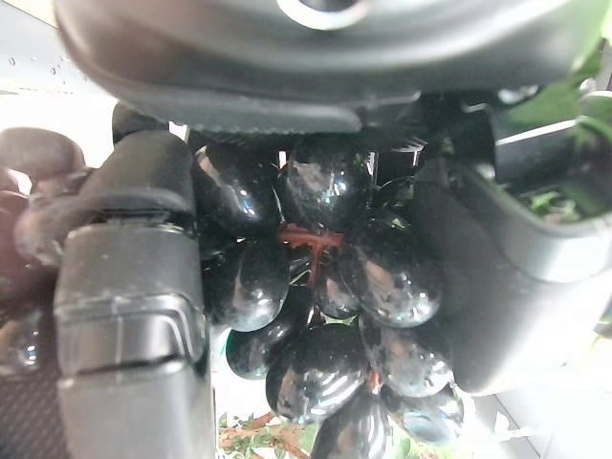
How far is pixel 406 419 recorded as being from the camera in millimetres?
83

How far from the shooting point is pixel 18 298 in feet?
0.252

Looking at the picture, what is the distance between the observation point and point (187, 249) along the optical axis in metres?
0.062

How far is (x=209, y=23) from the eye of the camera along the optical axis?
3.5cm

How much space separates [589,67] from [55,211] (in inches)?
4.24

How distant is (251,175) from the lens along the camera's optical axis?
0.064 metres

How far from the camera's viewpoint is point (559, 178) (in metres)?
0.046

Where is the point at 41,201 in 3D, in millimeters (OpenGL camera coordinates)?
(-70, 10, -72)

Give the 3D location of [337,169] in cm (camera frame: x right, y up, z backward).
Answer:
(0.3, 1.5, -6.0)

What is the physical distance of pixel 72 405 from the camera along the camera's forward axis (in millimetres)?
52

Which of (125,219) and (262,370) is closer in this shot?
(125,219)

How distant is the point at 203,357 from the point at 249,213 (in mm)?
33

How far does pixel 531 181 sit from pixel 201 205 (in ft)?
0.211

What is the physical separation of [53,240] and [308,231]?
6.1cm

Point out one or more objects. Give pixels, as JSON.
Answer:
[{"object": "grapes", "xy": [330, 286]}]

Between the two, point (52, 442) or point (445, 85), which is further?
point (52, 442)

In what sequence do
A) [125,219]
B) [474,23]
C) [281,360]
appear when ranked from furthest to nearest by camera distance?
[281,360] → [125,219] → [474,23]

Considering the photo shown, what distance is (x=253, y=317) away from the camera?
0.227ft
